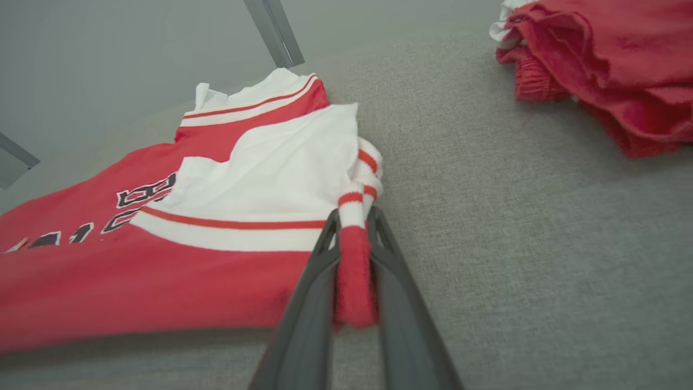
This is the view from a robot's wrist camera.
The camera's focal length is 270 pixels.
Input: What's the z-distance of the spot at pixel (427,69) from the camera, in cm? Digits only.
Output: 24.6
Input: Guess how far the spot at pixel (149,131) is from the lens. Measure in cm. Digits only.
Output: 34.9
Input: Find the depth of the spot at pixel (342,367). Measure in cm. Digits only.
Output: 12.1
Input: From the camera's point of view, which is nearer: the spot at pixel (633,37) or the spot at pixel (381,28)?
Output: spot at pixel (633,37)
Input: Verify: the spot at pixel (469,299) has smaller depth from the camera than the spot at pixel (418,91). Answer yes or no.
Output: Yes
Input: What distance is there between the spot at pixel (342,367) and the spot at pixel (149,131), in cm? Digits only.
Output: 38.2
Input: In three-dimensional space, how far apart are the spot at pixel (427,69) and the spot at pixel (381,28), in cm? Digits only.
Output: 47.3
